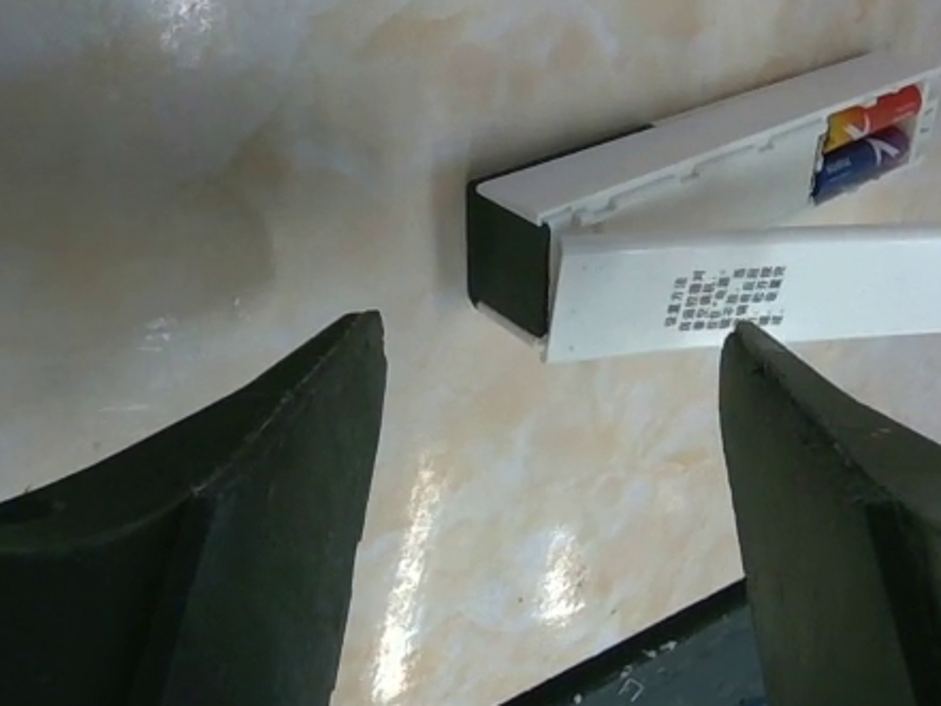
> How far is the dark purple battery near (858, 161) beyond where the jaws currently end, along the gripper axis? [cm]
About 8.4 cm.
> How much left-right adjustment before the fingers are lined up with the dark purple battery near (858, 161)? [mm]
Right by 81 mm.
